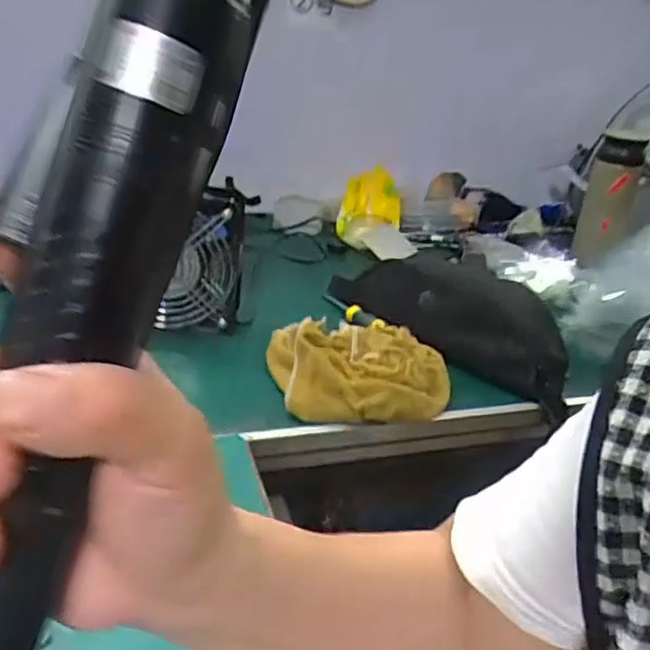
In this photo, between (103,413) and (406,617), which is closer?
(103,413)

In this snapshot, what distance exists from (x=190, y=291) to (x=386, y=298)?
0.213 metres

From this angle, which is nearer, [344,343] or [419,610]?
[419,610]

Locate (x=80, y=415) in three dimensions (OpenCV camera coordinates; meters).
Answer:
(-0.055, 0.020, 0.142)

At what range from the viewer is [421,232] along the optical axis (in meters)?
1.035

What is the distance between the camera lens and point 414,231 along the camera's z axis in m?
1.023

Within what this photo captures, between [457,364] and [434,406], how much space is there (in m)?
0.092

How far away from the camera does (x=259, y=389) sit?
0.664 m

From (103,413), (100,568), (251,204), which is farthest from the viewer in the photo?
(251,204)

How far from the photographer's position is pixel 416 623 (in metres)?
0.276

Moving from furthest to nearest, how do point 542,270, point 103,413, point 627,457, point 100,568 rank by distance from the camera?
point 542,270, point 627,457, point 100,568, point 103,413

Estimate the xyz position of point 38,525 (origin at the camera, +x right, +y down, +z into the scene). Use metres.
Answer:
(-0.070, 0.049, 0.156)

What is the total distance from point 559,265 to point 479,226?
0.308m

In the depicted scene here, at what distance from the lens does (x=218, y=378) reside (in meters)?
0.654

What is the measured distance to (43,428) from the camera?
141mm

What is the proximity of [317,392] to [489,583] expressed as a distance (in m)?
0.291

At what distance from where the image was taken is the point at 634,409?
0.247 m

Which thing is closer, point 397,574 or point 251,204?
point 397,574

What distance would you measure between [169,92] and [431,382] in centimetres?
48.5

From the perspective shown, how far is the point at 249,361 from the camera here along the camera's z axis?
0.697 meters

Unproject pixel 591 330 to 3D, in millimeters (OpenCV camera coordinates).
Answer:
(301, 6, 716)

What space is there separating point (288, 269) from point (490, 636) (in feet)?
2.082

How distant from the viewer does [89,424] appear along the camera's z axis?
0.142 m
